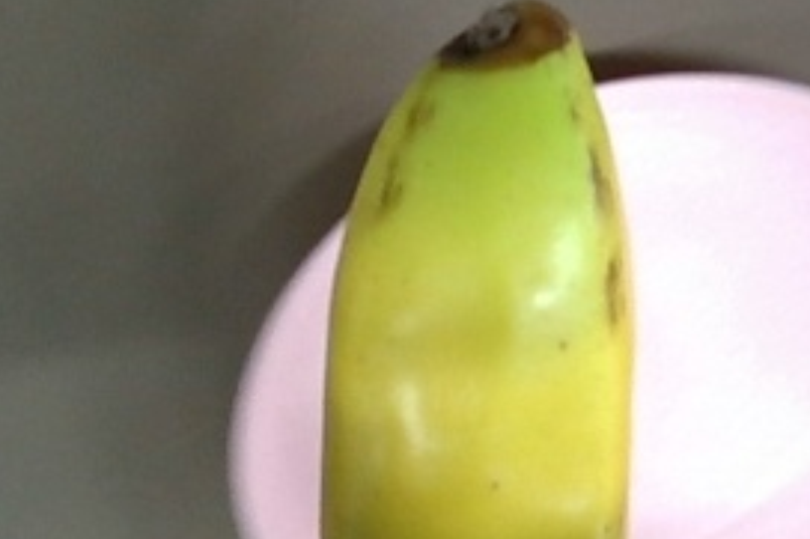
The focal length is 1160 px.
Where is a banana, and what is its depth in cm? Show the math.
Pixel: (477, 379)
Opposite edges: (322, 460), (626, 469)
Apparent size = sqrt((626 - 322)**2 + (469 - 460)**2) = 304 px
Physical size ~ 3.6 cm
Depth = focal length * physical size / apparent size = 1160 * 3.6 / 304 = 13.7 cm
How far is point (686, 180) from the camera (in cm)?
27.7
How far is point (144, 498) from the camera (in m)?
0.299
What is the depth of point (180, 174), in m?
0.259
